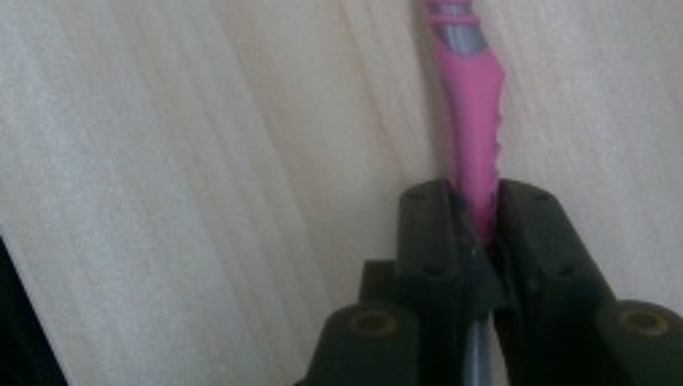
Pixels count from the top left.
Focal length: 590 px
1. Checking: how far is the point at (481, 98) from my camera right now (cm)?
The camera is 8.8 cm from the point at (481, 98).
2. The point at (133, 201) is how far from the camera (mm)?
That's 119 mm.
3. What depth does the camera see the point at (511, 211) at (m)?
Somewhere near 0.085 m.
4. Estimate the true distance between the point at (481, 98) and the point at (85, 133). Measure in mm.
approx 75 mm
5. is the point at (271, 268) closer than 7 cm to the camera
no
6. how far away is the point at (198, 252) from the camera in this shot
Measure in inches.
Approximately 4.7 in.
